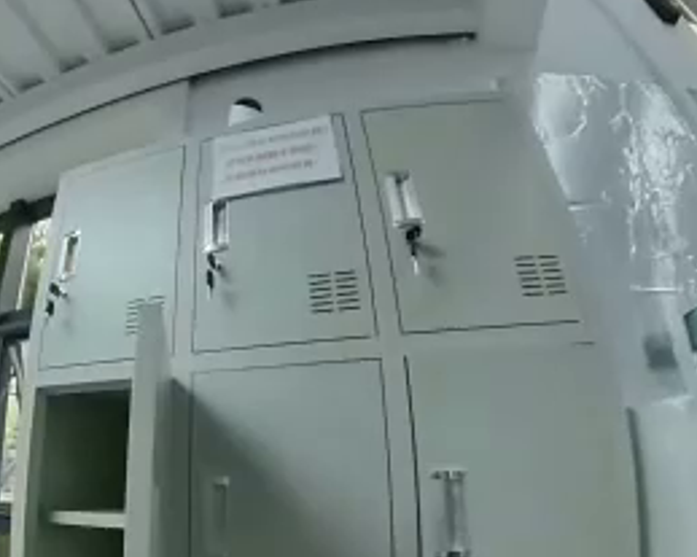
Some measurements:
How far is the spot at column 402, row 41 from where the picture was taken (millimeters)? about 1589mm
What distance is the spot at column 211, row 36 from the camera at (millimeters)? about 1474mm
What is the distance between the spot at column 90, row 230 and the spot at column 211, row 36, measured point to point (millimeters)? about 1187mm
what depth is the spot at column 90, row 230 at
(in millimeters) about 652mm
